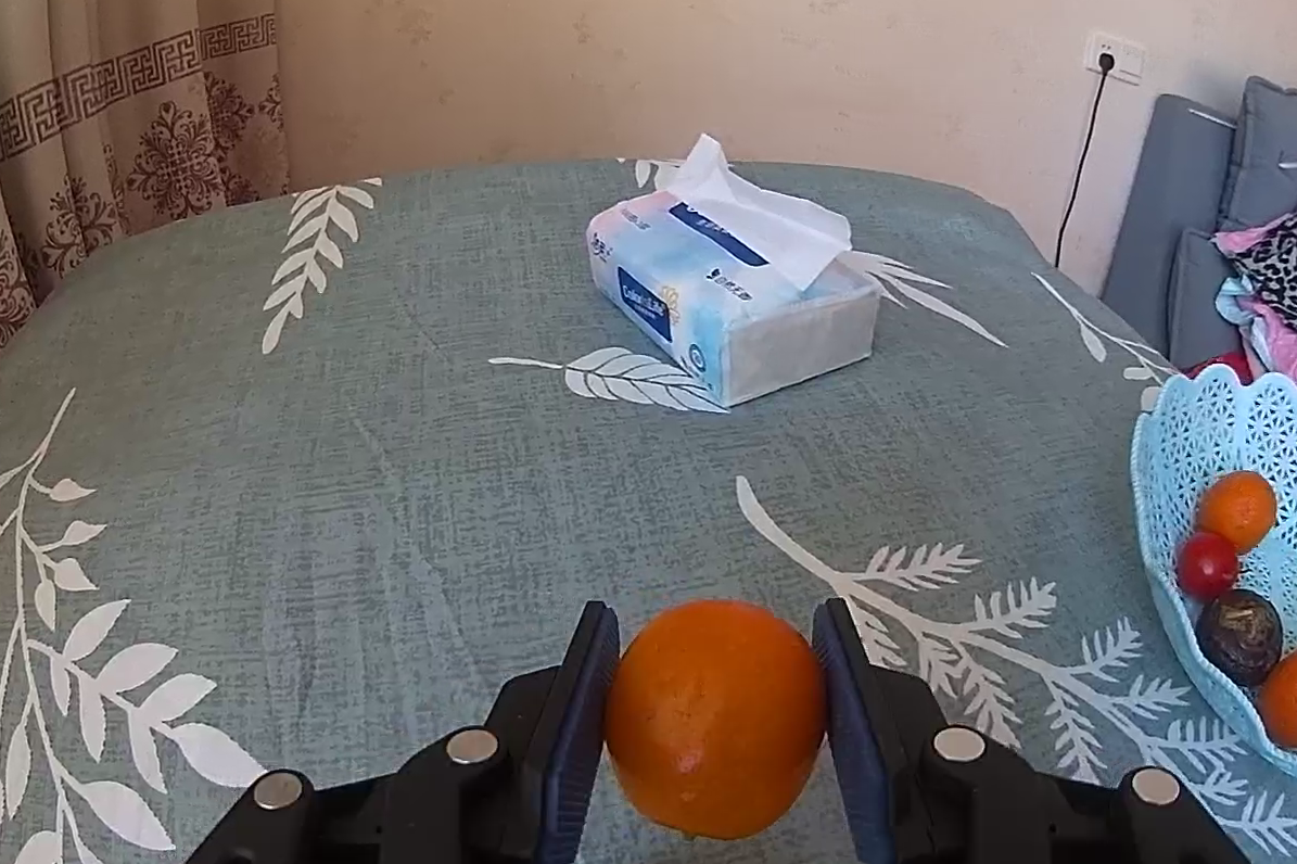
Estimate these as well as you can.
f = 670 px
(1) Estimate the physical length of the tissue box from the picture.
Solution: 14cm
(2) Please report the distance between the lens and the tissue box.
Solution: 28cm
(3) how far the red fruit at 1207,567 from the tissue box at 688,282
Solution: 25cm
